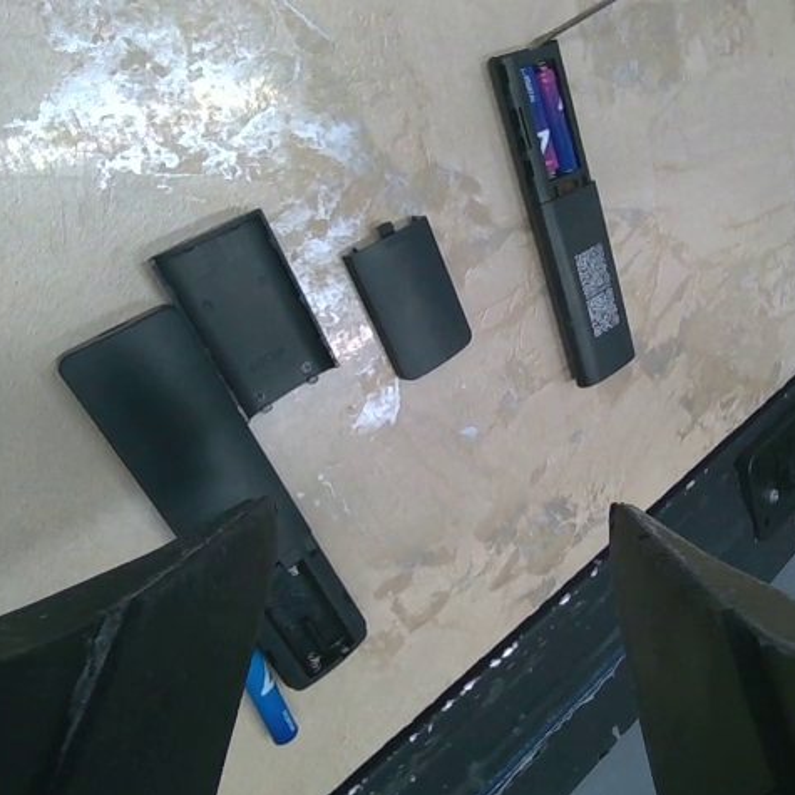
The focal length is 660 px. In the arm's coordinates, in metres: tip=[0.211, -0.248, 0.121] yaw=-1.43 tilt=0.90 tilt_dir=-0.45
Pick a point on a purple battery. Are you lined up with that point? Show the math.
Purple battery: pixel (549, 82)
Where the gripper would land, going straight down: (272, 440)
Gap right in the image ≈ 0.116 m
Gap up in the image ≈ 0.144 m
Image right, in the arm's axes = (cos(yaw), sin(yaw)) = (cos(-1.43), sin(-1.43)) = (0.140, -0.990)
Image up, in the arm's axes = (-sin(yaw), cos(yaw)) = (0.990, 0.140)
Move = gap right * image right + gap up * image up = 0.116 * (0.140, -0.990) + 0.144 * (0.990, 0.140) = (0.159, -0.095) m
Target = tip + move = (0.211, -0.248) + (0.159, -0.095) = (0.370, -0.343) m
Length of the move = sqrt(0.159^2 + (-0.095)^2) = 0.185 m
Lined up (within 0.02 m)? 0.185 >= 0.02, so no
